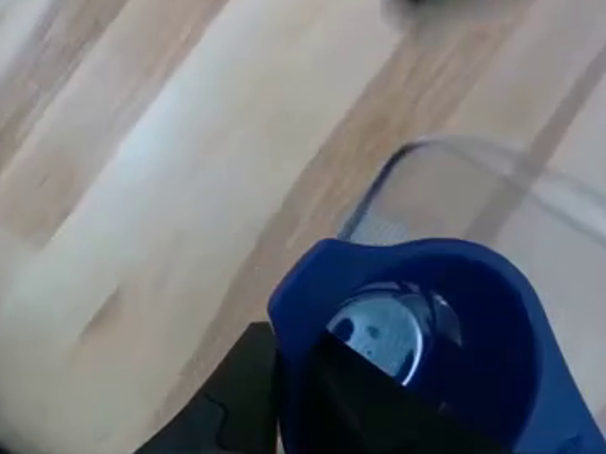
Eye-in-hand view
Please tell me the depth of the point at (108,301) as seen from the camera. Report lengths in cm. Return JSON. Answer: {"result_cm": 28.9}
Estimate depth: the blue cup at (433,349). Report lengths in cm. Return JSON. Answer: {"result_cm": 12.5}
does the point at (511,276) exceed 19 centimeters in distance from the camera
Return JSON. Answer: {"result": false}
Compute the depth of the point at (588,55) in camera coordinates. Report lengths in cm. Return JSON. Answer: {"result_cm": 32.5}
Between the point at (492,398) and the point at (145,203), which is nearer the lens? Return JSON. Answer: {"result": "point at (492,398)"}
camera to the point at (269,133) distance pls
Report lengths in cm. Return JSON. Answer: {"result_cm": 30.3}
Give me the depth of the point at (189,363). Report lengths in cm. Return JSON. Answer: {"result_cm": 29.4}
